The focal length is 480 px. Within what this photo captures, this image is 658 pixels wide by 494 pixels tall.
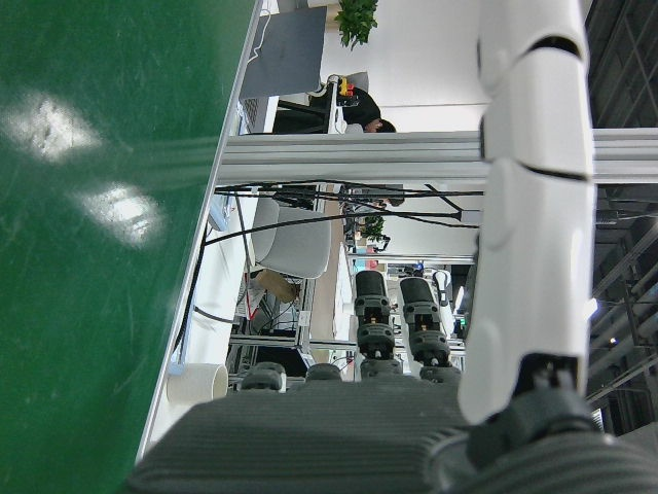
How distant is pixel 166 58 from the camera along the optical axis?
1.061 ft

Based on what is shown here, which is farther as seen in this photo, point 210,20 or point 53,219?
point 210,20

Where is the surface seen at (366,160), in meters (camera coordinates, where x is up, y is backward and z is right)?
(0.109, -0.574, 0.043)

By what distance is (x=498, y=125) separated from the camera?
0.547ft

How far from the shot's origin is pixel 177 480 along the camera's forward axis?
10.9 cm

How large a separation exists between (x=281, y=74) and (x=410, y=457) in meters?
1.280

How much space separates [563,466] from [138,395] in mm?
282

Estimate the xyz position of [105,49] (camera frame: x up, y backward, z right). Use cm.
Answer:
(10.8, -25.6, -12.1)

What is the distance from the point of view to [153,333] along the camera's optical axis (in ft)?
1.052

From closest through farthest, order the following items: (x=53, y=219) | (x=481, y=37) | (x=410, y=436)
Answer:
1. (x=410, y=436)
2. (x=481, y=37)
3. (x=53, y=219)

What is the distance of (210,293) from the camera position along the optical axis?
1.119 m

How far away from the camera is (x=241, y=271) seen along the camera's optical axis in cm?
135.2

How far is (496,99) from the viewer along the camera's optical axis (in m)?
0.173

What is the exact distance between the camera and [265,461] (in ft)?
0.396

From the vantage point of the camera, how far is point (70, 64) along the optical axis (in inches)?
9.00

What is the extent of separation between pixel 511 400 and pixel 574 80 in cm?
12.0

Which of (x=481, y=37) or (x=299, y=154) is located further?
(x=299, y=154)

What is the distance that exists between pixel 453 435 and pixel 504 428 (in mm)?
13

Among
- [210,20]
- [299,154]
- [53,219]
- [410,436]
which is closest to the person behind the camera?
[410,436]

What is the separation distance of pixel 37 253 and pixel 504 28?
0.705 ft

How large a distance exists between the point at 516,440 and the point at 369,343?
217 millimetres

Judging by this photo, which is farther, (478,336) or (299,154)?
(299,154)

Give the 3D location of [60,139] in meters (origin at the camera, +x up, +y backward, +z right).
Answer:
(0.052, -0.224, -0.127)
